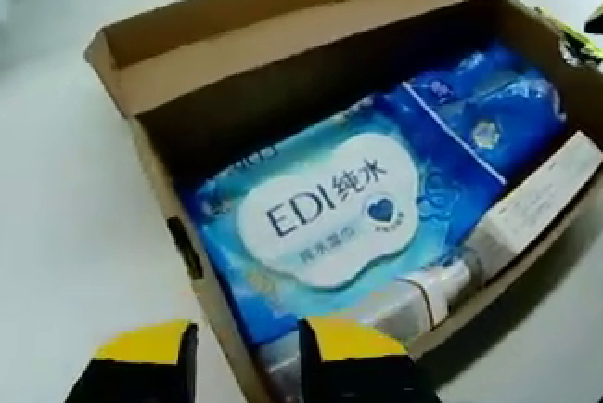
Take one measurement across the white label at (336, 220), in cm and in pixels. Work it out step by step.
Real span ≈ 6.8 cm
Edge pixels: (308, 163), (361, 270)
Apparent span = √((361 - 308)² + (270 - 163)²) = 119 px
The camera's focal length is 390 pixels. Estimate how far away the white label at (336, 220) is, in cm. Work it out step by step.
Distance from the camera = focal length × real span / apparent span = 390 × 6.8 / 119 = 22.3 cm
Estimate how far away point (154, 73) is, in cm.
26.2
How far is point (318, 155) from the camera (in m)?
0.231
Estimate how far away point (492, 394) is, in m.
0.164
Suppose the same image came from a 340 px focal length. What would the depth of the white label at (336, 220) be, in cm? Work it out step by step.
Distance from the camera = focal length × real span / apparent span = 340 × 6.8 / 119 = 19.4 cm
